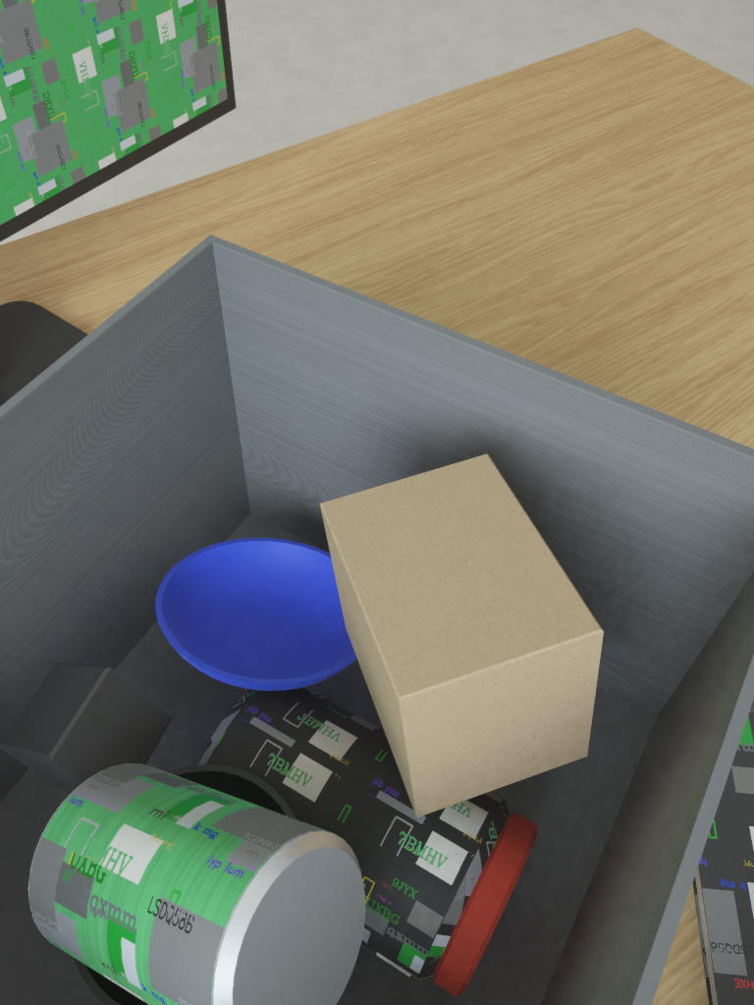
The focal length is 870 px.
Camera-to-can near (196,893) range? 27.9 cm
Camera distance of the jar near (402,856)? 37.1 cm
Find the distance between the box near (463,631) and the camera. 31.0 cm
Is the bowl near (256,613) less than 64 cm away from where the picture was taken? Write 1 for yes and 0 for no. 1
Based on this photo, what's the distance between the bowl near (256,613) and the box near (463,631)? 18.1 cm
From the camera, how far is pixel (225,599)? 46.7 cm
